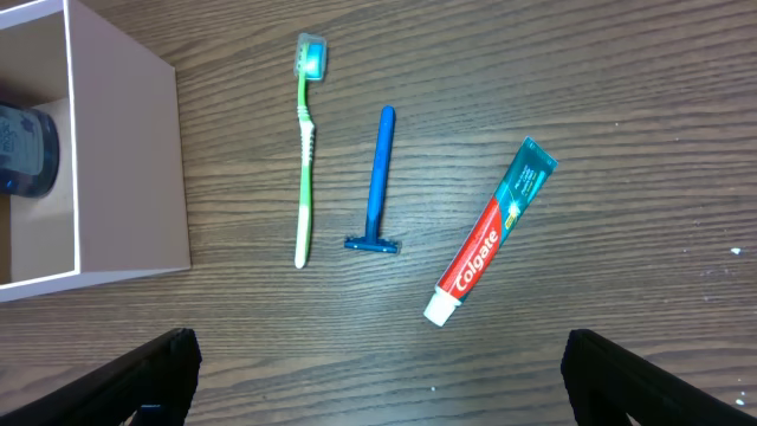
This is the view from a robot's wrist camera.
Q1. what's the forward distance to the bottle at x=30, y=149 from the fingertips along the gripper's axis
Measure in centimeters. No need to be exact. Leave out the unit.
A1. 25

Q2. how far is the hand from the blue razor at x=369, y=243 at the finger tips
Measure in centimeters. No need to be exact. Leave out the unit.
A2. 20

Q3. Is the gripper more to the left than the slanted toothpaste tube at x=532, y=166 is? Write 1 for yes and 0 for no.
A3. 1

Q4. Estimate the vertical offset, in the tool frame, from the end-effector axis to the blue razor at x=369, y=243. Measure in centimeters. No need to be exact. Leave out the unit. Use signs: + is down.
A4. 7

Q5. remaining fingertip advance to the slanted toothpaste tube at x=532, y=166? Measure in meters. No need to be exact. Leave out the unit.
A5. 0.19

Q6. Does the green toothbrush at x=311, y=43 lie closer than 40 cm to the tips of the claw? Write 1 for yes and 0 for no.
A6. 1

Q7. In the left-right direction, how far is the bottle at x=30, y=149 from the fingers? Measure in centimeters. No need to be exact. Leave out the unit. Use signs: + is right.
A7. -30

